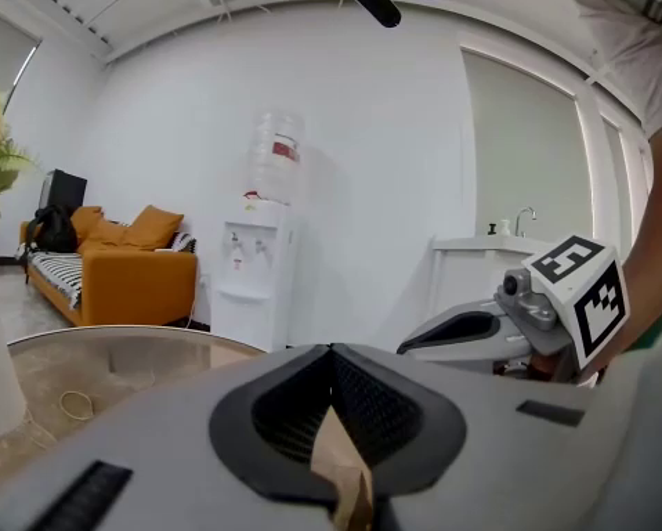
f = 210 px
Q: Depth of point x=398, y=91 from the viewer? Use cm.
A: 103.1 centimeters
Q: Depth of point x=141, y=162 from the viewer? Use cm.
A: 122.1 centimeters
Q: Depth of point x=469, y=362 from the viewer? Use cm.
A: 13.3 centimeters
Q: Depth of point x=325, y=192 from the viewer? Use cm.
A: 111.8 centimeters
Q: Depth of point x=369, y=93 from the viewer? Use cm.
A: 104.7 centimeters
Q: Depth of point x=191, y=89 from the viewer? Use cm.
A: 114.3 centimeters
